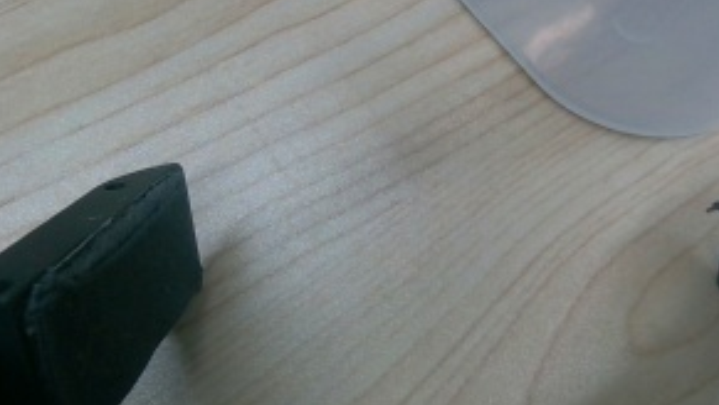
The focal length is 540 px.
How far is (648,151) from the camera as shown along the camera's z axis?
101mm

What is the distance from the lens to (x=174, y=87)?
115 millimetres

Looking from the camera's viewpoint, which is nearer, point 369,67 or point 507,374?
point 507,374

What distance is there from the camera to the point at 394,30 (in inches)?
4.54

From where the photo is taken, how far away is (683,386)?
85 mm

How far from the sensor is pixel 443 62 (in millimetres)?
111

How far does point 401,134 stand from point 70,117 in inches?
2.64

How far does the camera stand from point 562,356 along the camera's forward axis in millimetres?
89

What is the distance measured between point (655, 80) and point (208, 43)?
0.095 m

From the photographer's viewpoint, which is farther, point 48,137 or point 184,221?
point 48,137

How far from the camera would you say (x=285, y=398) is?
91mm

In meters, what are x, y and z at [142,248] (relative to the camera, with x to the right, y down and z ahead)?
(-0.029, 0.006, 0.075)

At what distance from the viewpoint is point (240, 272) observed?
99 mm

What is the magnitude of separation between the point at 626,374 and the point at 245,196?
7.6 cm

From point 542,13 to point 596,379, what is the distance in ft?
0.251

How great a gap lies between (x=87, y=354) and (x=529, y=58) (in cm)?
9.4

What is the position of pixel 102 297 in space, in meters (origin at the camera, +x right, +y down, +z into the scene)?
(-0.030, 0.011, 0.067)

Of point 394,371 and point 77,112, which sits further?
point 77,112

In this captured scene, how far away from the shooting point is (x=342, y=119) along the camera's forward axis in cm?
10.9

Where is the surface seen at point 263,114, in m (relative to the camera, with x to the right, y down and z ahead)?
(-0.019, -0.018, 0.111)
